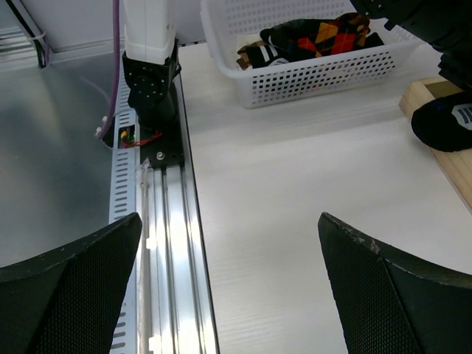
Q: Give the depth of the white basket at (324,77) relative to the camera. (Unit: centimetres) Round it. Don't use digits.
A: Forty-seven centimetres.
Q: Left or right of the gripper: the white basket at (324,77)?
A: Right.
